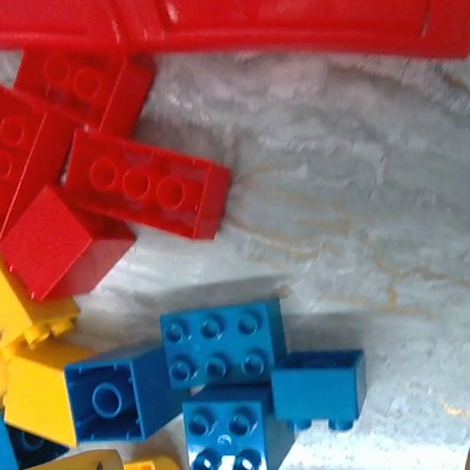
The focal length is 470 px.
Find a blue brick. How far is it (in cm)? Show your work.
Position in the image: (233, 344)
Edge pixels: (167, 354), (283, 338)
Size in the image = √((283 - 167)² + (354 - 338)²) = 117 px
Physical size ≈ 4.9 cm
Depth = focal length · physical size / size in the image = 470 · 4.9 / 117 = 19.7 cm
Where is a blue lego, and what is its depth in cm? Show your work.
Position in the image: (122, 399)
Edge pixels: (70, 407), (168, 385)
Size in the image = √((168 - 70)² + (407 - 385)²) = 100 px
Physical size ≈ 3.8 cm
Depth = focal length · physical size / size in the image = 470 · 3.8 / 100 = 17.9 cm
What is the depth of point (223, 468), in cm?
17.6
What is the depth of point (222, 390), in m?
0.187
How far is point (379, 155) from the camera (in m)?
0.188
